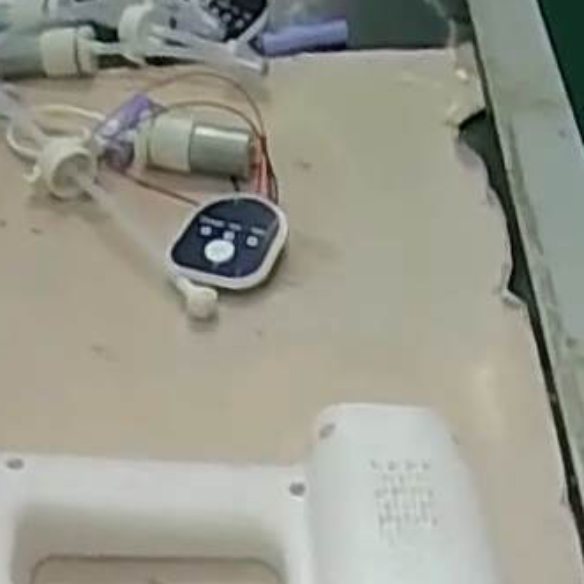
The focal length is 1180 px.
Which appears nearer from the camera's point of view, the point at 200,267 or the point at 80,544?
the point at 80,544

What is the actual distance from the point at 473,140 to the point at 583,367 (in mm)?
153

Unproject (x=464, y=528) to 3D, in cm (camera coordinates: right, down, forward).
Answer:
(6.0, 8.3, 41.9)

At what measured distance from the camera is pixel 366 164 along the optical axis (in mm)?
633

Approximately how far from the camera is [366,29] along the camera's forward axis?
78.1 cm

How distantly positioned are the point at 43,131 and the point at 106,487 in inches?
10.07

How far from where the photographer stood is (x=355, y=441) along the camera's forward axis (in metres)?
0.435

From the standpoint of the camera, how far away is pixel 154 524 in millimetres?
427

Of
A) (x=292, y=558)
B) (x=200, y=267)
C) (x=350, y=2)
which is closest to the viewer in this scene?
(x=292, y=558)

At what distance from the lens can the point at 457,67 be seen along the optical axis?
26.48 inches

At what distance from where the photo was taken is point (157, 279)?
53.7 centimetres

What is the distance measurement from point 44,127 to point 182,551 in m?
0.289

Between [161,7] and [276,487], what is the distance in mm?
352

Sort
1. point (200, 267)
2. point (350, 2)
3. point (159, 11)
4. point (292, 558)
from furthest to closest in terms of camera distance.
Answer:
point (350, 2) → point (159, 11) → point (200, 267) → point (292, 558)

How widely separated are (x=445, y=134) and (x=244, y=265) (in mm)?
133

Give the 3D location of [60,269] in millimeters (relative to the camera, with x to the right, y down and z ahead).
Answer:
(-113, -11, 572)

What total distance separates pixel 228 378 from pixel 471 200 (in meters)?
0.162

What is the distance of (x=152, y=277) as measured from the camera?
0.539 meters

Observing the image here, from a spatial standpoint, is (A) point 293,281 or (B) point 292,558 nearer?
(B) point 292,558

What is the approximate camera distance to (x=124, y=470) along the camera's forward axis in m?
0.439

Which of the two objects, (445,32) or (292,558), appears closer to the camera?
(292,558)

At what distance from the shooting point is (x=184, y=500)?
0.430 m

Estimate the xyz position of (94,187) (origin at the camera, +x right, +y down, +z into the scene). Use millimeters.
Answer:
(-99, -52, 587)
